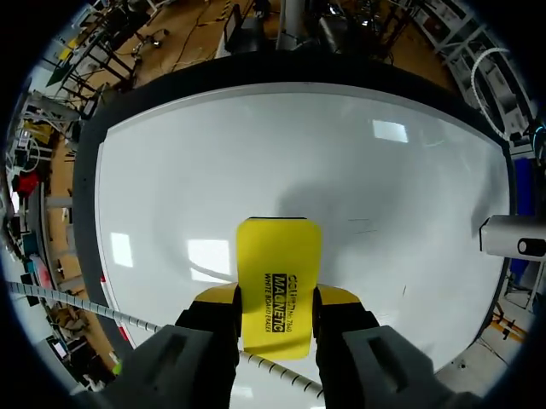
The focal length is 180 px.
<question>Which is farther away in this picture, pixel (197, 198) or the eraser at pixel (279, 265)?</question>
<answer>pixel (197, 198)</answer>
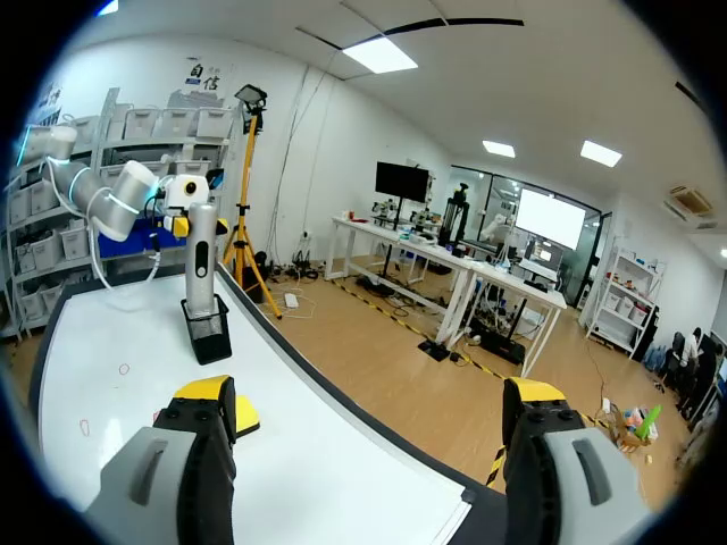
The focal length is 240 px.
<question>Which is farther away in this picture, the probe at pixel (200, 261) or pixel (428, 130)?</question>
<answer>pixel (428, 130)</answer>
